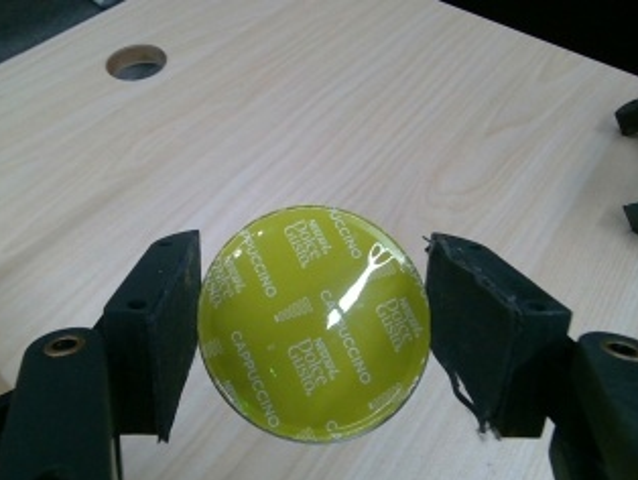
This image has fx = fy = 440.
[request] Would you mind estimating how wide the round coffee capsule is?
[reply] 4.9 cm
[request] Along the viewing direction, how far away is the round coffee capsule?
[reply] 9.3 cm
